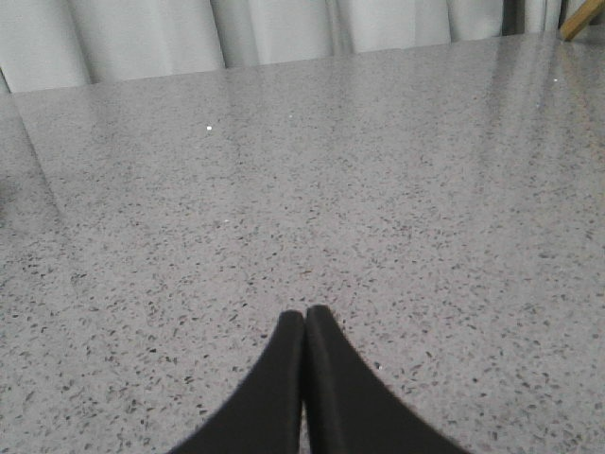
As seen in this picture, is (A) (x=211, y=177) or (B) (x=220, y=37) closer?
(A) (x=211, y=177)

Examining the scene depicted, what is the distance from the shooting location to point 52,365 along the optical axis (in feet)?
0.624

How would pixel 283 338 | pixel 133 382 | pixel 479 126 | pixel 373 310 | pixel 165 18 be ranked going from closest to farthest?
pixel 283 338
pixel 133 382
pixel 373 310
pixel 479 126
pixel 165 18

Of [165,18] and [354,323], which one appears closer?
[354,323]

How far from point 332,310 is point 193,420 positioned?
7.1cm

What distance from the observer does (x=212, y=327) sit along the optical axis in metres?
0.200

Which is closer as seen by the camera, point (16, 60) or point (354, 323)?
point (354, 323)

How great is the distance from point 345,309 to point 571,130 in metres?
0.243

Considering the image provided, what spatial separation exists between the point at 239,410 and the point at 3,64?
62.9cm

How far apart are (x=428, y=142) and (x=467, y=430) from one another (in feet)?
0.762

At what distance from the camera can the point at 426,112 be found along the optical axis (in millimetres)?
396

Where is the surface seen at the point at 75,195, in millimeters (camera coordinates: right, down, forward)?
(-159, -15, 321)

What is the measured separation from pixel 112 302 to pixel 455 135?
0.854 ft

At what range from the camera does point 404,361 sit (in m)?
0.175

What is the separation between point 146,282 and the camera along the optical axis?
23.1cm

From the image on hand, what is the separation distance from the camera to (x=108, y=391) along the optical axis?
17.6 cm

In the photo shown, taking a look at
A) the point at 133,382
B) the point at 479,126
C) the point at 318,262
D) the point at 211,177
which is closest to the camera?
the point at 133,382

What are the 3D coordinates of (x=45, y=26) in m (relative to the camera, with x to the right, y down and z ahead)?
(-0.298, -0.217, 0.534)

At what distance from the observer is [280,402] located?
74 millimetres

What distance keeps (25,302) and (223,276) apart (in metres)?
0.095

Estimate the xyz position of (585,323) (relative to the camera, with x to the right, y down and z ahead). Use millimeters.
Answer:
(110, 42, 184)

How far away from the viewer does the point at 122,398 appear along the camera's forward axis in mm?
173

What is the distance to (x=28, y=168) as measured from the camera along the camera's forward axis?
0.368 meters
